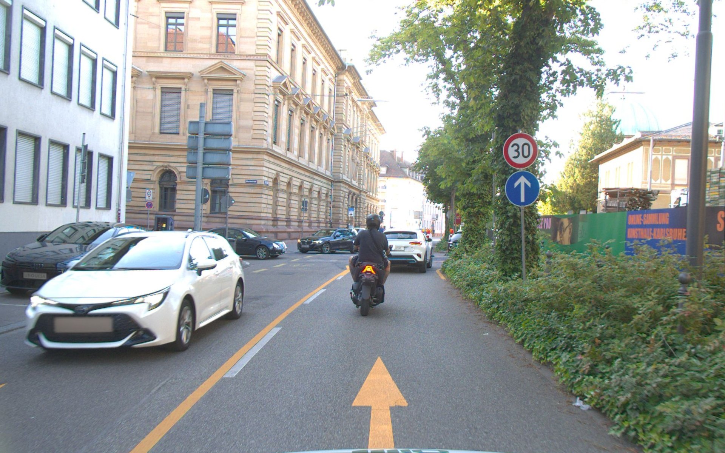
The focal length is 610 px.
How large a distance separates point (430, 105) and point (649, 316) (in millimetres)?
19065

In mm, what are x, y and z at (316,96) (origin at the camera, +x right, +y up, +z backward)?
(-4375, 10110, -51198)

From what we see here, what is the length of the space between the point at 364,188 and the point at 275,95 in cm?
3405

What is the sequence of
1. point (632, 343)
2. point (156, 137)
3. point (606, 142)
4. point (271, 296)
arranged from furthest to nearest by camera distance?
point (606, 142)
point (156, 137)
point (271, 296)
point (632, 343)

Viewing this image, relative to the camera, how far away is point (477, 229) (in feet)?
67.2

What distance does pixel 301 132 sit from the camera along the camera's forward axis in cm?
4767

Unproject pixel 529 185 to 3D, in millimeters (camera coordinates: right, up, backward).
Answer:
(2783, 610, -10532)

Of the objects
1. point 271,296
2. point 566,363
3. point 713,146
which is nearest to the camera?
point 566,363

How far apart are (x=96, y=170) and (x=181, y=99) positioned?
1606 cm

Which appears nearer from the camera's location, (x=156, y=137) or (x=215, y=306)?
(x=215, y=306)

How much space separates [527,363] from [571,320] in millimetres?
697

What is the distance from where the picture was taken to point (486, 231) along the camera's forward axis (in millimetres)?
20680

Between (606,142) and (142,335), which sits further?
(606,142)

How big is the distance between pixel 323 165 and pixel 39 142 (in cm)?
3688

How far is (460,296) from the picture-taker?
532 inches

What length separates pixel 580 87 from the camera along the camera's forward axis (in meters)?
12.0

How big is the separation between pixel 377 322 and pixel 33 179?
14239 millimetres

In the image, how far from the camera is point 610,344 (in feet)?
18.6

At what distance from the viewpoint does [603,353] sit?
554cm

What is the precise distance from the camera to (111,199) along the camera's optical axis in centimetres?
2448

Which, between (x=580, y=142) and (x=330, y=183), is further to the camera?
(x=580, y=142)

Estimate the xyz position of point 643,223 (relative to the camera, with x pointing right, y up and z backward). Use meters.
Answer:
(6.52, -0.02, -14.46)

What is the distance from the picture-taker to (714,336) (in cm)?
500
